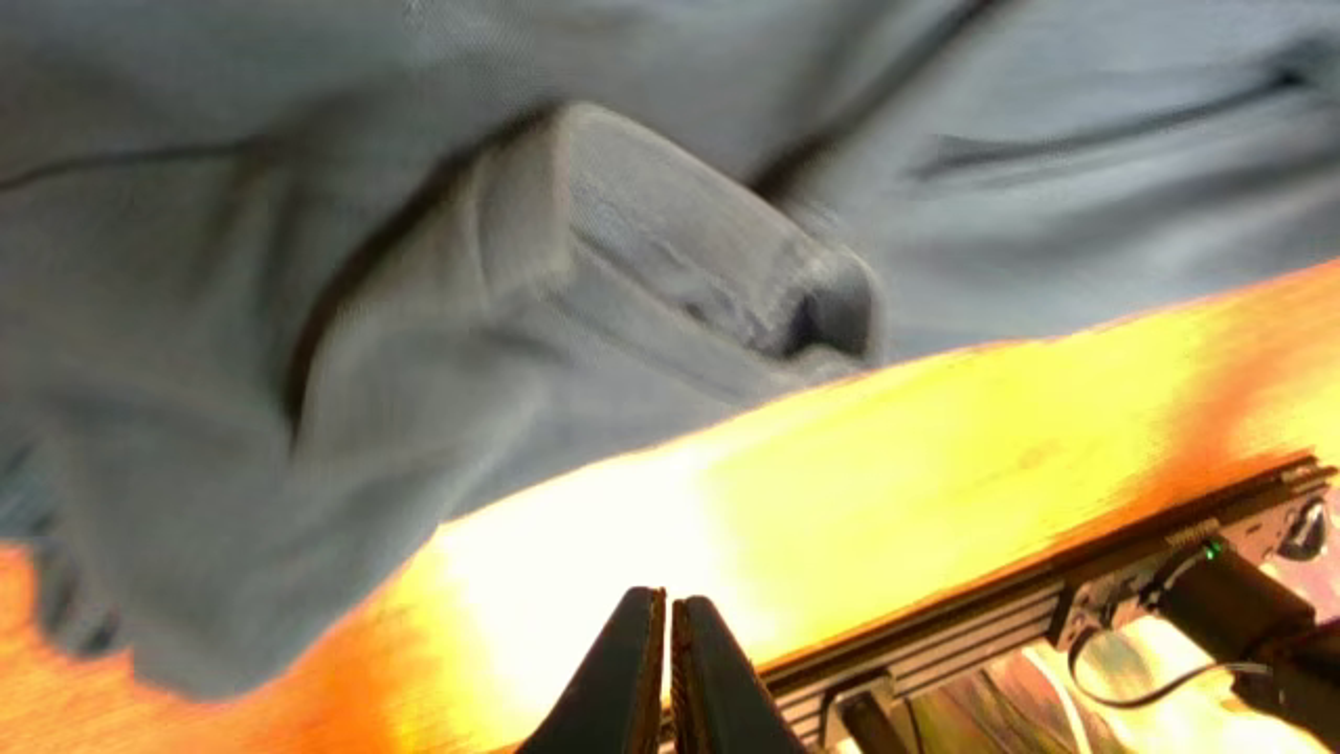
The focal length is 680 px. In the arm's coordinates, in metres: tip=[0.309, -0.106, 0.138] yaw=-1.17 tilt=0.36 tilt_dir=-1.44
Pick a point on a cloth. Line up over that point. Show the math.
Cloth: pixel (392, 281)
Where the gripper would land: (533, 309)
Error right in the image: about -0.032 m
Error up in the image: about 0.017 m
Image right, in the arm's axes = (cos(yaw), sin(yaw)) = (cos(-1.17), sin(-1.17)) = (0.390, -0.921)
Image up, in the arm's axes = (-sin(yaw), cos(yaw)) = (0.921, 0.390)
Move = error right * image right + error up * image up = -0.032 * (0.390, -0.921) + 0.017 * (0.921, 0.390) = (0.003, 0.036) m
Target = tip + move = (0.309, -0.106) + (0.003, 0.036) = (0.312, -0.070) m
Length of the move = sqrt(0.003^2 + 0.036^2) = 0.036 m
Lined up already (within 0.02 m)? 0.036 >= 0.02, so no
